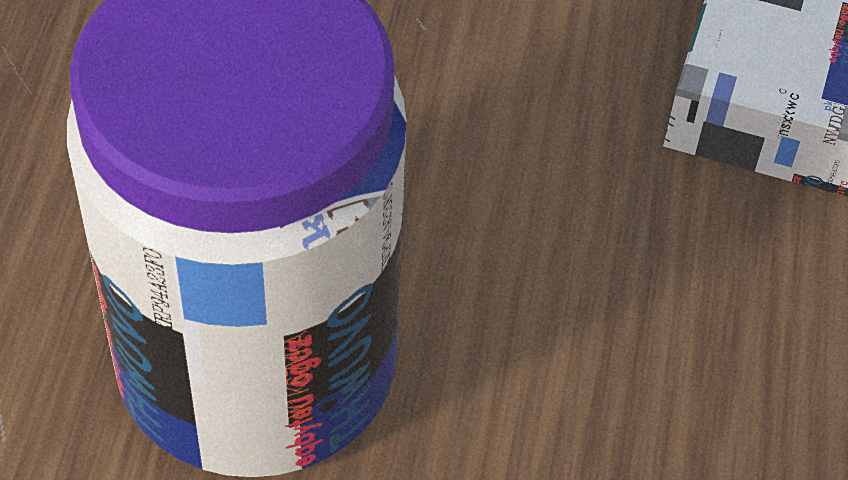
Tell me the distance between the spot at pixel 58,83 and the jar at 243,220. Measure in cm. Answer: Approximately 18.1 centimeters.
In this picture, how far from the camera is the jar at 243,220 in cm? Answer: Roughly 37.4 centimeters from the viewpoint.
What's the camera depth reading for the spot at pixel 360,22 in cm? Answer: Approximately 39.2 centimeters.
